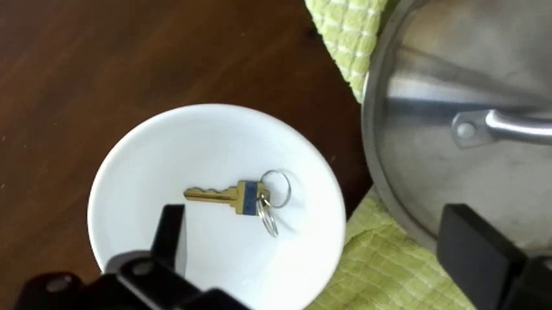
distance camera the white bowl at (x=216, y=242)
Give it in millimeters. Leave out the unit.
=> 275
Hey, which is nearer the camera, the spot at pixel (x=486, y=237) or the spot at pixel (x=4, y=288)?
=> spot at pixel (x=486, y=237)
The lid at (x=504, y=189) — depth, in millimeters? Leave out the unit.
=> 262
